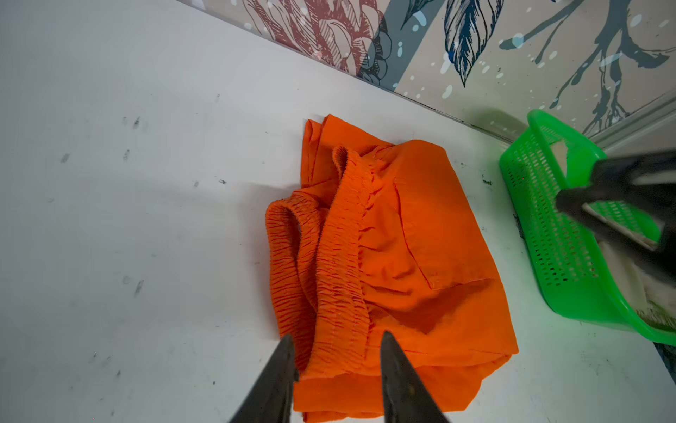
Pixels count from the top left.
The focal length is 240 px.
<question>How much greater is the camera distance to the spot at pixel (229, 157) than to the spot at pixel (113, 290)? Tell me briefly.</question>
<answer>By about 3.4 inches.</answer>
<question>The stretchy waistband at (340, 256) closer than the spot at pixel (489, 54)? Yes or no?</question>
<answer>yes</answer>
<question>distance camera the spot at pixel (239, 185)
Tell me briefly.</question>
<answer>10.0 inches from the camera.</answer>
<question>Which one's further back, the spot at pixel (415, 92) or the spot at pixel (569, 276)? Answer in a sentence.</question>
<answer>That's the spot at pixel (415, 92).</answer>
<question>What's the camera depth reading for the spot at pixel (326, 71)? Tell me briefly.</question>
<answer>Roughly 15.9 inches from the viewpoint.</answer>
<question>How far is the stretchy waistband at (340, 256) from the spot at pixel (229, 157)? Tell me briefly.</question>
<answer>About 6.2 inches apart.</answer>
